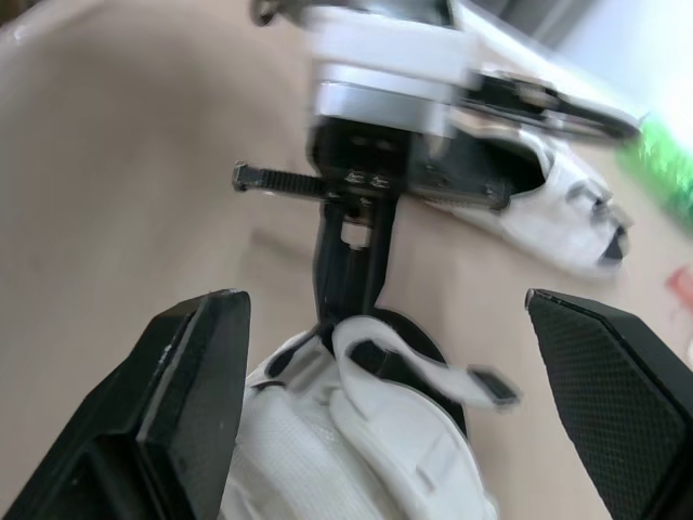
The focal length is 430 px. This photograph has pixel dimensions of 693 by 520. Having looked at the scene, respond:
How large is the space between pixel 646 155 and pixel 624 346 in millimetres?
649

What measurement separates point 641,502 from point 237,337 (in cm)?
7.8

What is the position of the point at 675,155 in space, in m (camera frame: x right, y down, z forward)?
(0.437, -0.142, 0.558)

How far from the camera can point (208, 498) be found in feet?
0.222

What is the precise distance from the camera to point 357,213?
18.0cm

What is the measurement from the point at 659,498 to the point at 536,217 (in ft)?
0.951

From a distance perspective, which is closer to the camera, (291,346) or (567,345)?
(567,345)

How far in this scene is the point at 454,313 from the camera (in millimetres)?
252

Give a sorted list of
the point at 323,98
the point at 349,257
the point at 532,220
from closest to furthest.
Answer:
the point at 323,98
the point at 349,257
the point at 532,220

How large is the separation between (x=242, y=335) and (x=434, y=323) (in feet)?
0.522

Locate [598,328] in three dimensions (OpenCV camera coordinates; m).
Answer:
(0.045, 0.012, 0.075)

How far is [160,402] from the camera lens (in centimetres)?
5.8

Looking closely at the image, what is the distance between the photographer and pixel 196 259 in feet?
0.635

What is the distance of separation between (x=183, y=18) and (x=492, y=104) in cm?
24.5

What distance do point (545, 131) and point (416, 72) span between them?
0.219ft

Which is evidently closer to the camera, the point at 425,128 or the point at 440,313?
the point at 425,128

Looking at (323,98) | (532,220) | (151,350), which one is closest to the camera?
(151,350)

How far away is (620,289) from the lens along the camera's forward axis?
0.379 m

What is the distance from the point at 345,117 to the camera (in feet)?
0.442

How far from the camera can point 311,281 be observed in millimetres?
217

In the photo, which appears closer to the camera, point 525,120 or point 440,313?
point 525,120

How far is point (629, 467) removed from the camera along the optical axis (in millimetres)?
66

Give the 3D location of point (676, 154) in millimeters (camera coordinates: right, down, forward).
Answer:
(437, -143, 557)
